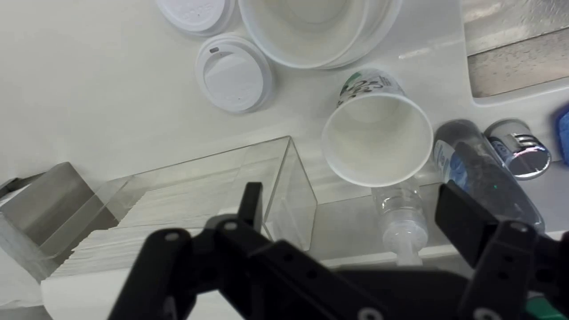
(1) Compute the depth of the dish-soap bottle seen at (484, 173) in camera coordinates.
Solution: 10.7in
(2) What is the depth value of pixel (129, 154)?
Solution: 18.1in
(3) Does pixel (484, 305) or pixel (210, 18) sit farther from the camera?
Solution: pixel (210, 18)
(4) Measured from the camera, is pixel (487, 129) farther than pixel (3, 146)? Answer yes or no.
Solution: no
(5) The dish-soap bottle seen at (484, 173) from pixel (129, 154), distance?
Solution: 16.9in
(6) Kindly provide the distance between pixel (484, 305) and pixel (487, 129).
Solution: 13.5in
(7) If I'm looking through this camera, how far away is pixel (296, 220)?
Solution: 14.3in
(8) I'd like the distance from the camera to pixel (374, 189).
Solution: 14.0in
